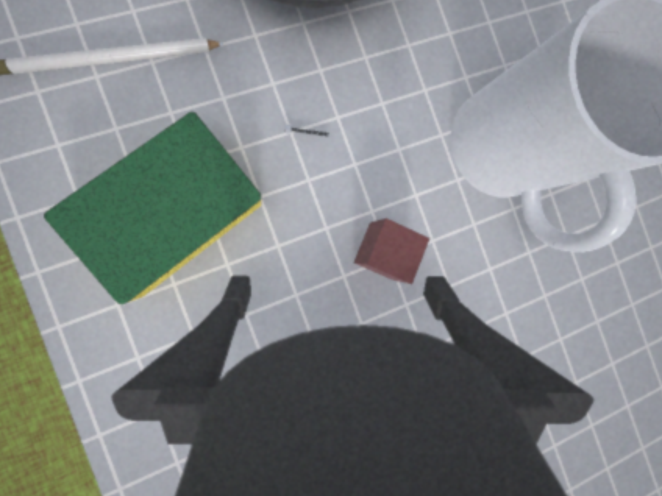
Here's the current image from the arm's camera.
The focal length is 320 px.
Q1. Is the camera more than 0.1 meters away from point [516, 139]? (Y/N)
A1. Y

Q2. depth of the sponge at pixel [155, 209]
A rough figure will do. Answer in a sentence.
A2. From where the picture was taken, the sponge at pixel [155, 209] is about 0.15 meters away.

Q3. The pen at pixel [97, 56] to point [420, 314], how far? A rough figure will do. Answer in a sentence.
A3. The segment joining the pen at pixel [97, 56] and point [420, 314] has a length of 0.24 meters.

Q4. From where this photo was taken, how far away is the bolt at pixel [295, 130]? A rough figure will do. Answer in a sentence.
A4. The image puts the bolt at pixel [295, 130] at a depth of 0.19 meters.

